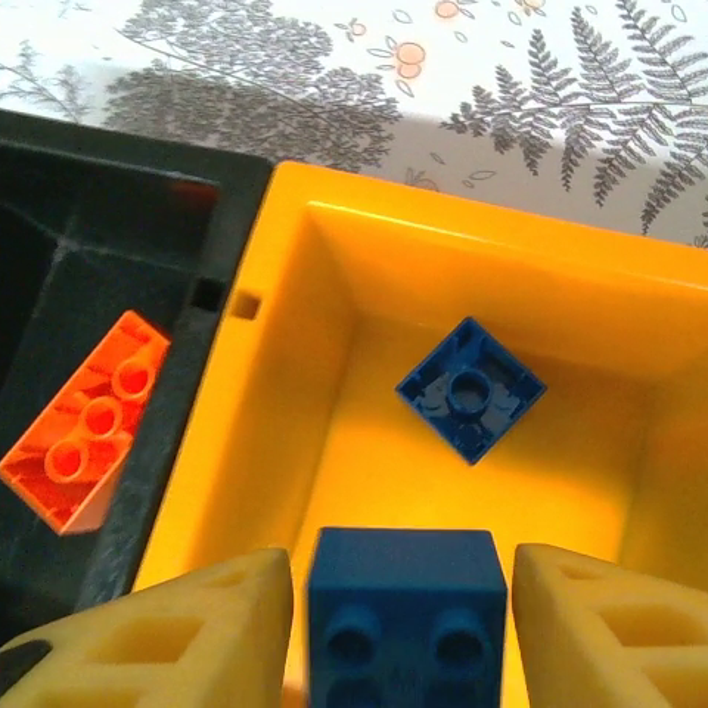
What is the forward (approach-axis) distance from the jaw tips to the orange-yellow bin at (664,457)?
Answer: Approximately 6.0 cm.
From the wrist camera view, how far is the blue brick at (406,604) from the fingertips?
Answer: Close to 1.2 cm.
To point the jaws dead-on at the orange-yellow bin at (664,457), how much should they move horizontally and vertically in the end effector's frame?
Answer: Move the gripper 7.3 cm to the right and 2.1 cm down.
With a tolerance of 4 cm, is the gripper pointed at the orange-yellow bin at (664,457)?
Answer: no
